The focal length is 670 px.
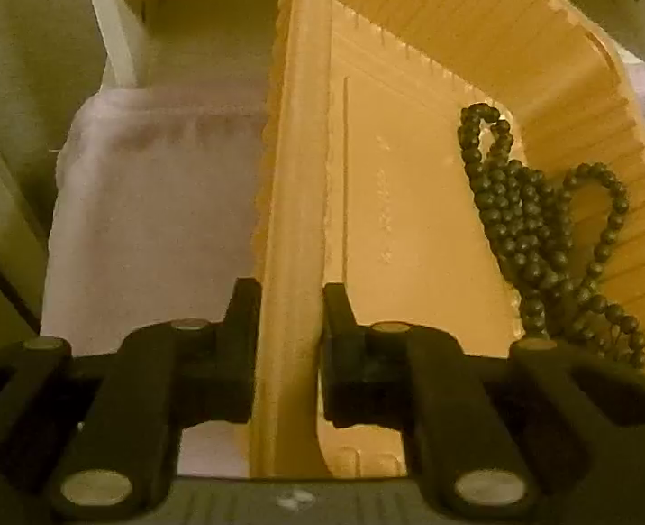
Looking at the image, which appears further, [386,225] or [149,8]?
[149,8]

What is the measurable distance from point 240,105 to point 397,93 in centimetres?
10.9

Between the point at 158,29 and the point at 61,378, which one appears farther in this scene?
the point at 158,29

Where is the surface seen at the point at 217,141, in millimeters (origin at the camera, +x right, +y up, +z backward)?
(-57, 65, -357)

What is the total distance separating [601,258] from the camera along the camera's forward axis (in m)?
0.294

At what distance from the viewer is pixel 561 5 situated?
0.312m

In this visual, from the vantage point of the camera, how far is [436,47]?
0.323m

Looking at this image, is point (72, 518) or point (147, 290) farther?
point (147, 290)

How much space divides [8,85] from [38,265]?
21.3 centimetres

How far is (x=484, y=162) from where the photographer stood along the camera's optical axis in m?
0.310

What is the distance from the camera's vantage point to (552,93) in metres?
0.344

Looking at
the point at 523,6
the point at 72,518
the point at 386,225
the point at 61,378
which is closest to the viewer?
the point at 72,518

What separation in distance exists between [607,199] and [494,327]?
0.320ft

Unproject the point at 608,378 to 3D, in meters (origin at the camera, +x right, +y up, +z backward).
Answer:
(0.037, -0.016, -0.082)

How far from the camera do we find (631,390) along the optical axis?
79mm

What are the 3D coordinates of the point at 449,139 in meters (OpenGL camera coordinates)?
(0.060, 0.056, -0.308)

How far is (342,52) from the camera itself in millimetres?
282

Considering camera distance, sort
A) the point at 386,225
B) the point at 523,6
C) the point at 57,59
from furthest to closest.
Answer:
the point at 57,59 > the point at 523,6 > the point at 386,225

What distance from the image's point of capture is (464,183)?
30.0 cm

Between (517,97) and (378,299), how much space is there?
183 millimetres

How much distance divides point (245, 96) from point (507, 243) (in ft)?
0.570

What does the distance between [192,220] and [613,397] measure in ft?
0.904

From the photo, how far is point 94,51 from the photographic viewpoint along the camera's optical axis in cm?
46.9
